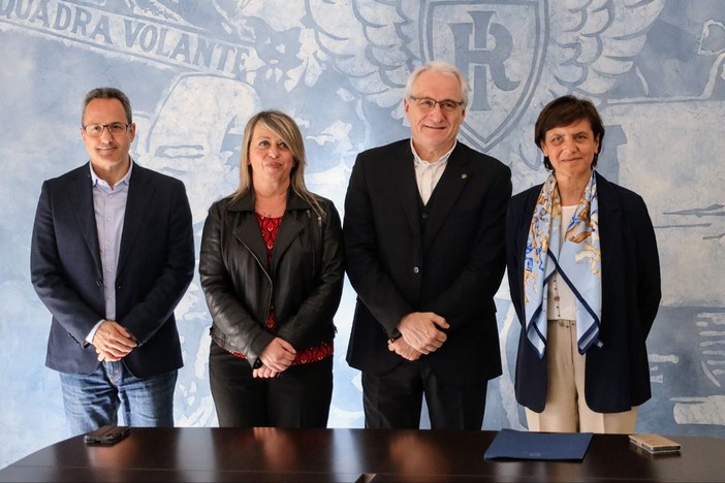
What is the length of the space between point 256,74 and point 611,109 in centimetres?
179

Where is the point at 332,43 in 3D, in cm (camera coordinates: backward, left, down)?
(-449, 15, -100)

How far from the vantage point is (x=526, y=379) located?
3.02m

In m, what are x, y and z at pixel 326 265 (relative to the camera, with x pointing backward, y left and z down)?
(-3.32, 0.13, 0.09)

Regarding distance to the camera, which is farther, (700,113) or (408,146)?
(700,113)

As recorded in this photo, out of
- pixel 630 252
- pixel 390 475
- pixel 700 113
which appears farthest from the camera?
pixel 700 113

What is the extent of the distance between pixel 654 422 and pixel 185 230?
248cm

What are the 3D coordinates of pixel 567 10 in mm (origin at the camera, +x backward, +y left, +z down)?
(-4316, -998, -1124)

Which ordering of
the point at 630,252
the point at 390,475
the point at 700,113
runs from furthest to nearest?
the point at 700,113 → the point at 630,252 → the point at 390,475

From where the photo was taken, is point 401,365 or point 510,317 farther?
point 510,317

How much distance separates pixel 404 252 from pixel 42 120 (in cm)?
243

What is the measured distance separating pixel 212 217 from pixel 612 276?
1.48 meters

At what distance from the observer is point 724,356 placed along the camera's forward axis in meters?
4.34

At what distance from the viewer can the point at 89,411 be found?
3457mm

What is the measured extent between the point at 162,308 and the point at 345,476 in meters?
1.56

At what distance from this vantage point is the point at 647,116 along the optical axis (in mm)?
4301

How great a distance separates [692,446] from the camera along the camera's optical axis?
2268mm

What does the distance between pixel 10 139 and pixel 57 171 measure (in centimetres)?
30

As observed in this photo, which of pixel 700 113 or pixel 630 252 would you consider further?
pixel 700 113

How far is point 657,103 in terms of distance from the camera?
4289 millimetres

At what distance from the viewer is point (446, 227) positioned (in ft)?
10.9

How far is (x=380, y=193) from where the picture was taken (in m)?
3.39

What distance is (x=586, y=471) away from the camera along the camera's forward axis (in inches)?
82.0
